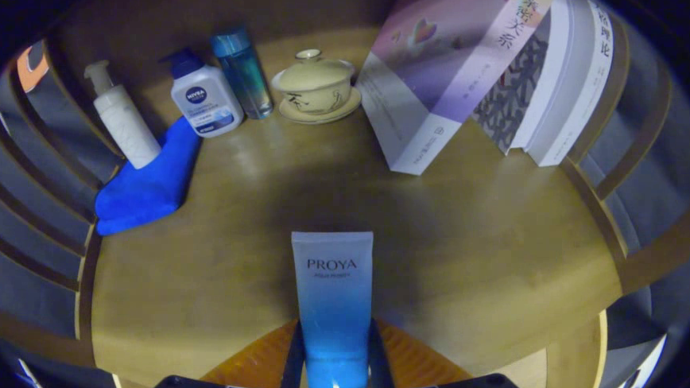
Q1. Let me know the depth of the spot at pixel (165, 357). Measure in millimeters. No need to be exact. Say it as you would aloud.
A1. One hundred seventeen millimetres.

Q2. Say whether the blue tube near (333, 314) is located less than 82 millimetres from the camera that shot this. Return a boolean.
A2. False

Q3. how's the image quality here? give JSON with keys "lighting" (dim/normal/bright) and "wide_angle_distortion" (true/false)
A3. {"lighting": "dim", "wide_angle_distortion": true}

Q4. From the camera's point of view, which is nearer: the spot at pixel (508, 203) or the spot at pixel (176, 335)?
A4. The spot at pixel (176, 335).

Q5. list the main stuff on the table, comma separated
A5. white pump bottle, blue cloth, Nivea bottle, blue bottle, lidded cup, books, Proya tube

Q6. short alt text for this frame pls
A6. Gripper camera view of toiletries, a lidded cup and books on a wooden table

